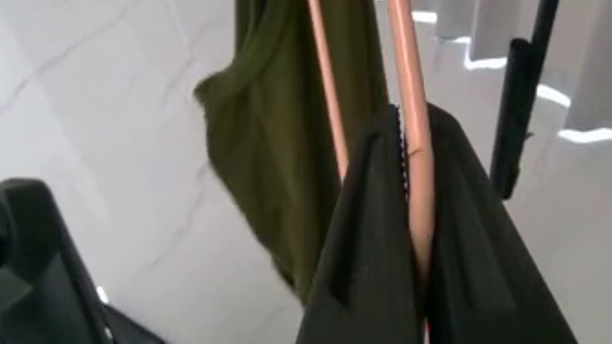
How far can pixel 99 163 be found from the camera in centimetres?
166.3

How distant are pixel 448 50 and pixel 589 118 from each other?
0.509 m

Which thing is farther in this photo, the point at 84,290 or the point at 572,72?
the point at 572,72

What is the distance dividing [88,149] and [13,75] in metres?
0.477

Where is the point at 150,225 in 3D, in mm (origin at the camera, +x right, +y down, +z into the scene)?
(-379, 131, 1510)

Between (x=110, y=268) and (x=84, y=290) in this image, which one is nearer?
(x=84, y=290)

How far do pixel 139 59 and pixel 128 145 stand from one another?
0.382 m

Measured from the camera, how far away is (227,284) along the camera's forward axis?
1.381 meters

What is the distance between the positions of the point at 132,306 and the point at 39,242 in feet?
2.957

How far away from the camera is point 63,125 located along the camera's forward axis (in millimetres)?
1775

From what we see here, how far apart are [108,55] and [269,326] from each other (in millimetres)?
1131

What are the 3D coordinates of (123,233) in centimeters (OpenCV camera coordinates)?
(-44.4, 14.8, 150.7)

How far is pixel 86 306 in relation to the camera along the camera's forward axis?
483 mm

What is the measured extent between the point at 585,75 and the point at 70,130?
4.672 ft

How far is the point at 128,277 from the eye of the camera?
1.422 m

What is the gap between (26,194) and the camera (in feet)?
1.791

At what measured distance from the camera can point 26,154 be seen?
171.5 centimetres

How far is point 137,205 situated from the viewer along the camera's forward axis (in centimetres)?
155.8

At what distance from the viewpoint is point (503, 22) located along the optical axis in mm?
1681

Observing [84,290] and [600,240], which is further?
[600,240]

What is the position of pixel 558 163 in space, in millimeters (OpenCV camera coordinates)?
(662, -21, 1499)
